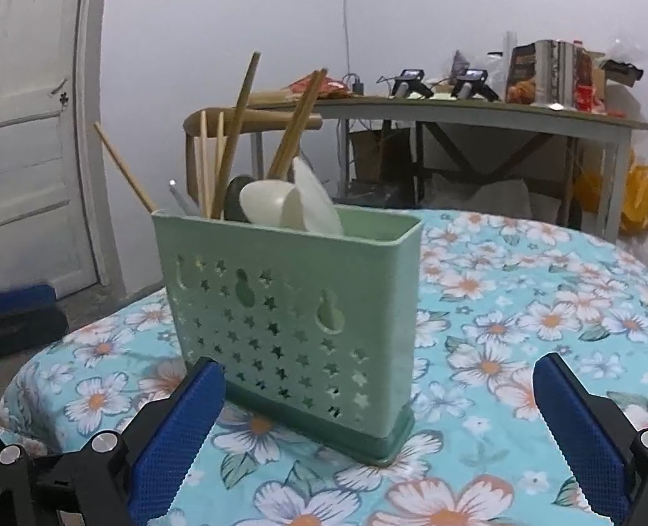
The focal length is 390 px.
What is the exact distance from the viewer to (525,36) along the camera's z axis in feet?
5.222

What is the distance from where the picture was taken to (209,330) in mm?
257

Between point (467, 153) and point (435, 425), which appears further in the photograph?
point (467, 153)

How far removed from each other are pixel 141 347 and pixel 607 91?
2.155 metres

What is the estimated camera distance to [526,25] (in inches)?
61.47

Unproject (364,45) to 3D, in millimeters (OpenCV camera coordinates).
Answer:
(221, -1411, 2212)

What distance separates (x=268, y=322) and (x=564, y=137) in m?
1.703

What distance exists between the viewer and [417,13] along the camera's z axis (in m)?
1.921

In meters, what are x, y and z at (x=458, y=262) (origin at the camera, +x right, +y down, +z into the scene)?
(0.177, -0.001, 0.486)

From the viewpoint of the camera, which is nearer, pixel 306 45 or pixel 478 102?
pixel 478 102

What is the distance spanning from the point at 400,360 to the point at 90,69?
169.5 centimetres

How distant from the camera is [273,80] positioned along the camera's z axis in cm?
193.0

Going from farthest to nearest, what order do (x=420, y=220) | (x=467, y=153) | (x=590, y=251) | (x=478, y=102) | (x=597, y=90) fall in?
(x=467, y=153), (x=597, y=90), (x=478, y=102), (x=590, y=251), (x=420, y=220)

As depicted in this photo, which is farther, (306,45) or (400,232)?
(306,45)

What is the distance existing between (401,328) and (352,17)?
260.8 centimetres

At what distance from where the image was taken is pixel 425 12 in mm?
1886

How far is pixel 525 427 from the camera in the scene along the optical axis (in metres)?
0.215

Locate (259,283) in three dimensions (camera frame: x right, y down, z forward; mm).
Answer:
(-36, 12, 214)

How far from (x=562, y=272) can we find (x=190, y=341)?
0.436 metres

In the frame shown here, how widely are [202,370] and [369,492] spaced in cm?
14.2

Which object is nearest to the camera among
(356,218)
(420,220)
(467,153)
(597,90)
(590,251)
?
(420,220)

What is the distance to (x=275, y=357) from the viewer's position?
22.9 cm

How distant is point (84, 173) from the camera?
1.459m
